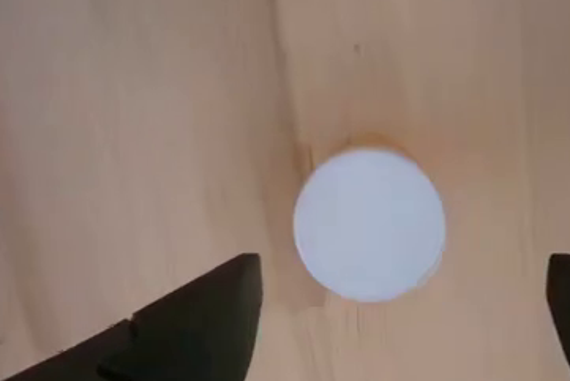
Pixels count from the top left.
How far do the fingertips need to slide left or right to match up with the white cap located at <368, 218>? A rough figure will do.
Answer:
Left: 9 millimetres.
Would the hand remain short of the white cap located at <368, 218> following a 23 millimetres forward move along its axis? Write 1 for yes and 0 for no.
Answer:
1
